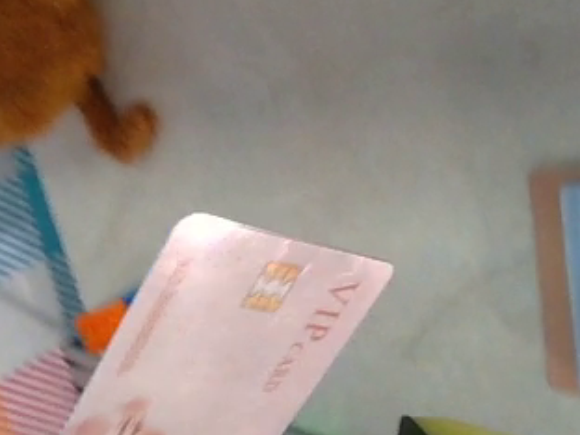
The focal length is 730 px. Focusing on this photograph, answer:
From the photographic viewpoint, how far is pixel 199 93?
0.429 meters

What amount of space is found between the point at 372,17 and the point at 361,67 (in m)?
0.025

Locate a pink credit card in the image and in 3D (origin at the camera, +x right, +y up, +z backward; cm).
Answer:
[207, 367], at (-1.6, -2.9, -14.5)

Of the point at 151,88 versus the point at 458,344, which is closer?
the point at 458,344

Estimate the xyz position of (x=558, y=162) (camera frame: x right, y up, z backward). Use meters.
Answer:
(0.106, 0.022, -0.311)

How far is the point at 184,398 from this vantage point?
14.7cm

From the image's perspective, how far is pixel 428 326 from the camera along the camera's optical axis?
38.7cm

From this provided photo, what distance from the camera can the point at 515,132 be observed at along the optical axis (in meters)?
0.317

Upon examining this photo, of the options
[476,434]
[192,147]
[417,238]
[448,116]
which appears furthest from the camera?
[192,147]

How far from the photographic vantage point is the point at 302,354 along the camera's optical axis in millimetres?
156

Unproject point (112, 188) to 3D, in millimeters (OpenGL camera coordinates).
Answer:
(-131, 21, -529)

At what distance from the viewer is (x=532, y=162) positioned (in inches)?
12.51

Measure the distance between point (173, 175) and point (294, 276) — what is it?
1.133 feet

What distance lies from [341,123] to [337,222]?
0.183 ft

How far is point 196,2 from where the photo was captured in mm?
402

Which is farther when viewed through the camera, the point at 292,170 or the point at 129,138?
the point at 129,138

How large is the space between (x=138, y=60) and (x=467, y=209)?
0.226 m

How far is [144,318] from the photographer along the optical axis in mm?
130
